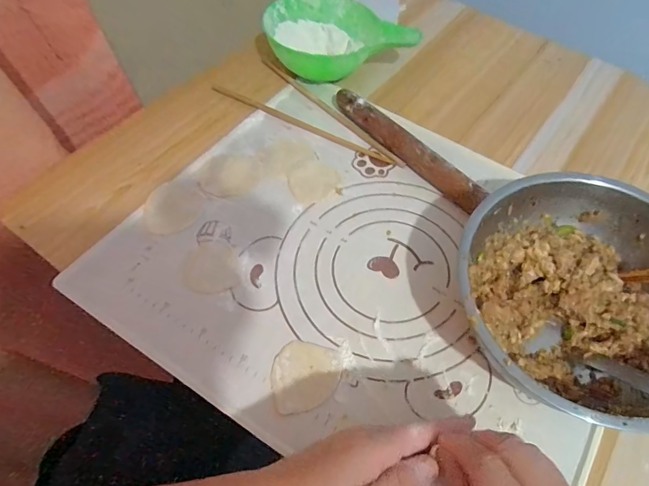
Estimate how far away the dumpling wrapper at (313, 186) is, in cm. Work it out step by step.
Endpoints: (292, 195), (335, 171)
Real size ≈ 5.7 cm
Apparent size = √((335 − 292)² + (195 − 171)²) = 49 px
Focal length ≈ 390 px
Distance from the camera = focal length × real size ÷ apparent size = 390 × 5.7 ÷ 49 = 45.4 cm
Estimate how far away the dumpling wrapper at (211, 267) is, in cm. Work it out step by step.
Endpoints: (183, 267), (240, 267)
Real size ≈ 5.8 cm
Apparent size = 240 − 183 = 57 px
Distance from the camera = focal length × real size ÷ apparent size = 390 × 5.8 ÷ 57 = 39.7 cm
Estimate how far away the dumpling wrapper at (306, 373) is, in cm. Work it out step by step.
Endpoints: (298, 340), (298, 414)
Real size ≈ 6.5 cm
Apparent size = 414 − 340 = 74 px
Distance from the camera = focal length × real size ÷ apparent size = 390 × 6.5 ÷ 74 = 34.3 cm
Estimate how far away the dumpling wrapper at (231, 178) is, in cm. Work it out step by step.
Endpoints: (199, 176), (262, 176)
Real size ≈ 7.2 cm
Apparent size = 262 − 199 = 63 px
Distance from the camera = focal length × real size ÷ apparent size = 390 × 7.2 ÷ 63 = 44.6 cm
